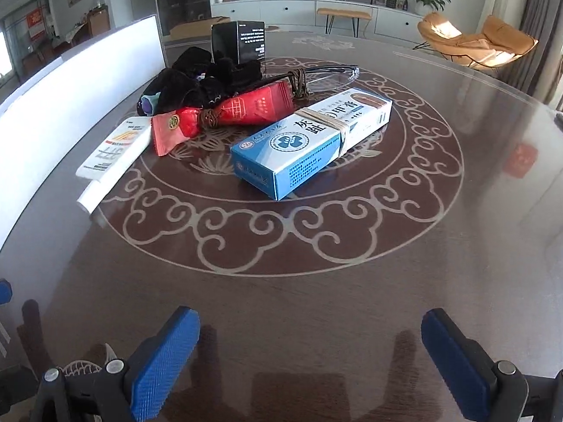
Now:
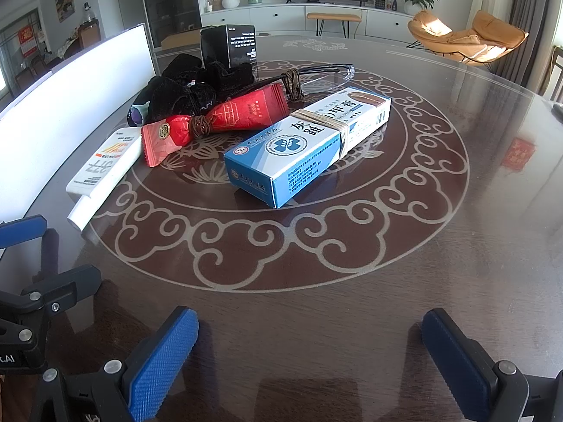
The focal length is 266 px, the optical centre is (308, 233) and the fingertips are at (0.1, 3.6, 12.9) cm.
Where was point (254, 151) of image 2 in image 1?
[259, 146]
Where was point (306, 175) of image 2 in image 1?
[307, 170]
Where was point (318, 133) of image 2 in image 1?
[320, 131]
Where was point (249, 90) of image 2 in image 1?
[256, 87]
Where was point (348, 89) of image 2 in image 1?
[351, 89]
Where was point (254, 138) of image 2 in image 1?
[259, 133]
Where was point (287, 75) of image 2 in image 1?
[293, 73]
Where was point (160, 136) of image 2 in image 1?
[169, 127]
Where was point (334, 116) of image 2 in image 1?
[336, 116]
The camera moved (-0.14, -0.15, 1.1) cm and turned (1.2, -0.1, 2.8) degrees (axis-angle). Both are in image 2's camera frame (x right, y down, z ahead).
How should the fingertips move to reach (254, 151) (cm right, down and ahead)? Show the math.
Same point in image 1: (259, 146)
Lens distortion: small
Corrected for the turn = (259, 146) rotated by (-1.2, 0.1, -2.8) degrees = (256, 155)
Parallax in y = 155 - 151 = 4 px, too small to triangulate
Depth ≈ 14.2 cm
Right of the camera ≈ -3.0 cm
Down from the camera ≈ -4.6 cm
From the fingertips = (right, down, depth) - fingertips = (-3.0, -4.6, 14.2) - (0.1, 3.6, 12.9) = (-3.1, -8.2, 1.3) cm
Between the fingers? no
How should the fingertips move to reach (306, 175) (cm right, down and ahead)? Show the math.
Same point in image 1: (307, 170)
Lens distortion: small
Corrected for the turn = (307, 170) rotated by (-1.2, 0.1, -2.8) degrees = (305, 176)
Parallax in x = 305 - 306 = -1 px, too small to triangulate
Depth ≈ 15.0 cm
Right of the camera = (x - centre x) * depth / focal length = (306 - 308) * 15.0 / 266 = -0.1 cm
Down from the camera = (y - centre y) * depth / focal length = (175 - 233) * 15.0 / 266 = -3.3 cm
From the fingertips = (right, down, depth) - fingertips = (-0.1, -3.3, 15.0) - (0.1, 3.6, 12.9) = (-0.2, -6.9, 2.1) cm
Between the fingers? no
